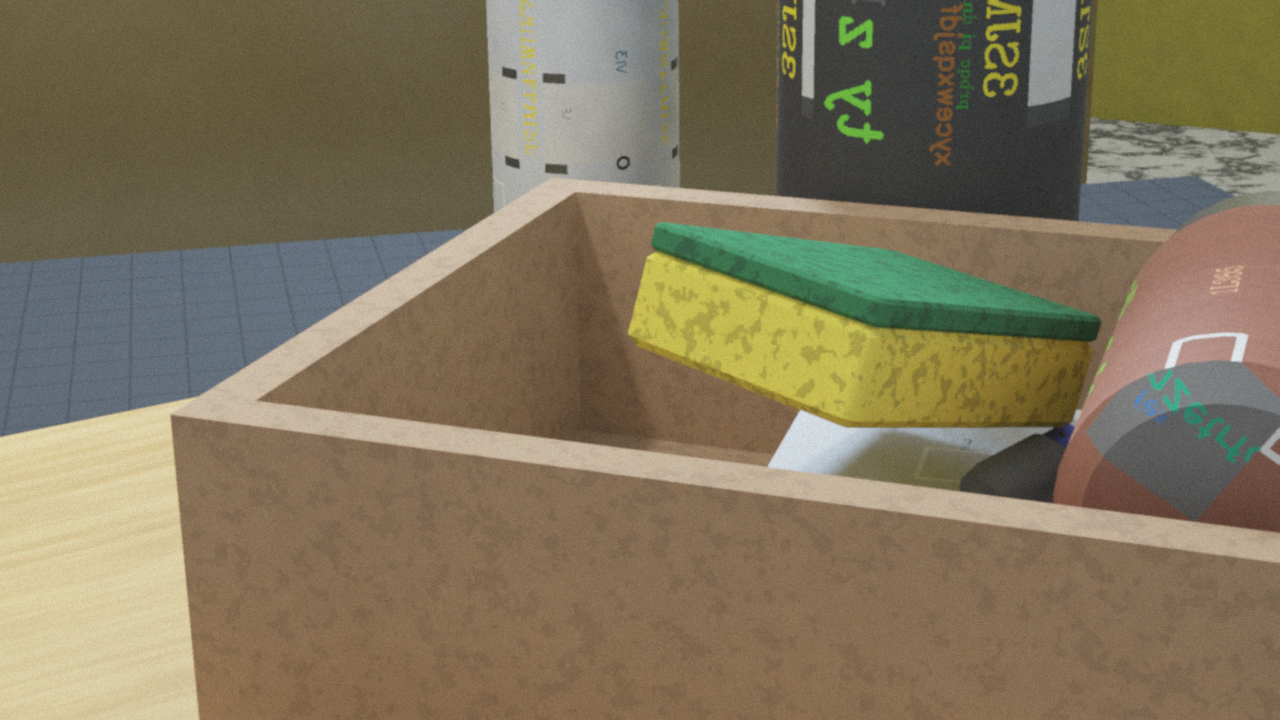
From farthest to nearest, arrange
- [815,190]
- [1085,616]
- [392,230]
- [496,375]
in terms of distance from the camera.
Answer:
[392,230]
[815,190]
[496,375]
[1085,616]

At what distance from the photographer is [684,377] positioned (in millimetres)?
588

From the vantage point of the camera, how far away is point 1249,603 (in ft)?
1.156

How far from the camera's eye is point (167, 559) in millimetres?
532

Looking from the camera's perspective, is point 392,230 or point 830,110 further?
point 392,230

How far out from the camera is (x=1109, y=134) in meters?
3.772

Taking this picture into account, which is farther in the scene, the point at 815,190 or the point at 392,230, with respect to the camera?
the point at 392,230

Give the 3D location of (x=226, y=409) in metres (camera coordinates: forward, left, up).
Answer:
(0.423, 0.084, -0.010)

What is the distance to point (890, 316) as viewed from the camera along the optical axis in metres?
0.405

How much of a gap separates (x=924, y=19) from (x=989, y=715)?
23.0cm

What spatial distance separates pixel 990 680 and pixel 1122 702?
2.4 centimetres

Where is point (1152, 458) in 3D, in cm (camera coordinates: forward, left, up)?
(38.1, -9.4, -1.8)

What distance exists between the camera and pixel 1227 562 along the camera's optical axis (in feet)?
1.153

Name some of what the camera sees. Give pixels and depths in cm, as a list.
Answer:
- sponge (861, 332): 40.5 cm

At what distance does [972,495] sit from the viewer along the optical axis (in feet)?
1.235

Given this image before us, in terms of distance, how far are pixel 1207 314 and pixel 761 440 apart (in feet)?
0.672

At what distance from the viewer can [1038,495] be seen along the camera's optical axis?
1.502 feet

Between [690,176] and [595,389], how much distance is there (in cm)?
38.9
